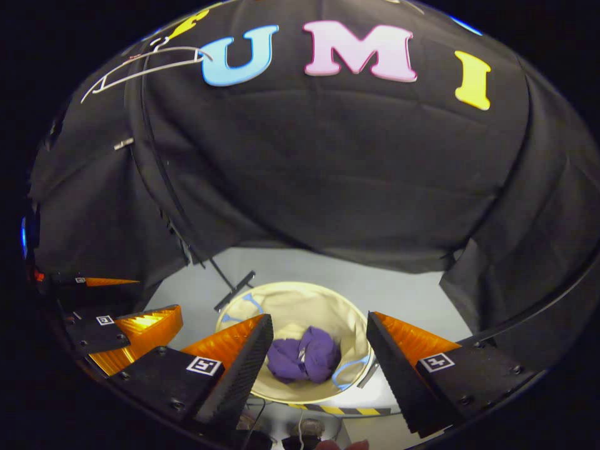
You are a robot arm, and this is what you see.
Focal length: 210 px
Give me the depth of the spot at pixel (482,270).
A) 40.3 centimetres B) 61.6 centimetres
B

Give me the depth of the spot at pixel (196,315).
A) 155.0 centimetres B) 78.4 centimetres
B

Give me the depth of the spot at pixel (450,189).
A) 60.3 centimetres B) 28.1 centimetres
A

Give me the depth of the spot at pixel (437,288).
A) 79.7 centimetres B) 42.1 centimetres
A

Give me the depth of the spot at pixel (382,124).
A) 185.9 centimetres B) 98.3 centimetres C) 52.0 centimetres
C

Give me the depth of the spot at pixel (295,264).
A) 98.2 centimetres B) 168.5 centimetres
A

